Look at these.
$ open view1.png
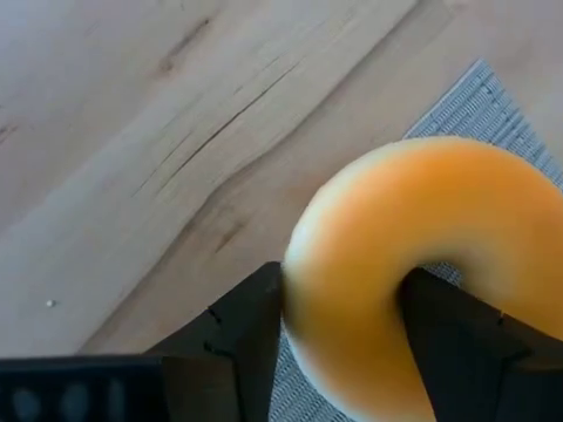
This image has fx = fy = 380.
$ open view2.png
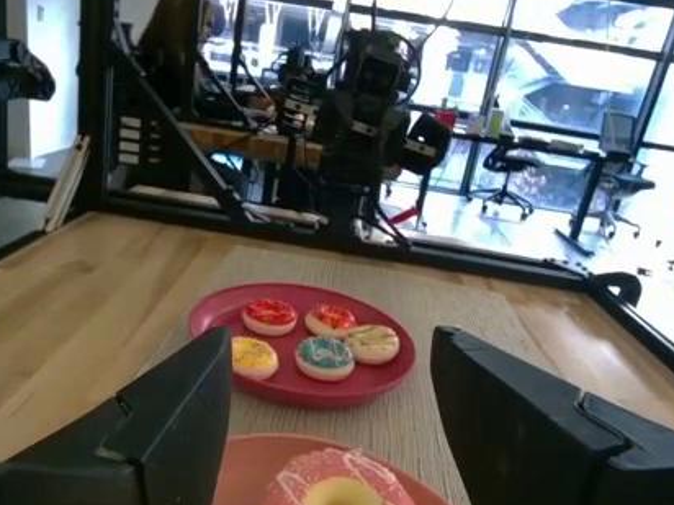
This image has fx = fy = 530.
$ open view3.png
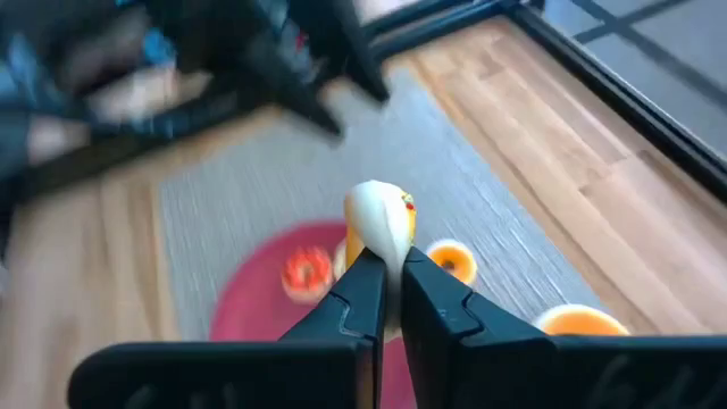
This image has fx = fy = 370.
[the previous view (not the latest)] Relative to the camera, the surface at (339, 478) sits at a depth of 28.1 cm.
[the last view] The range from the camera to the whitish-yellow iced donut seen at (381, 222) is 10.2 cm.
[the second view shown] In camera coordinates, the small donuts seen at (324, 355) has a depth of 43.9 cm.
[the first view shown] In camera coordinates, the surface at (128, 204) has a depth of 11.2 cm.
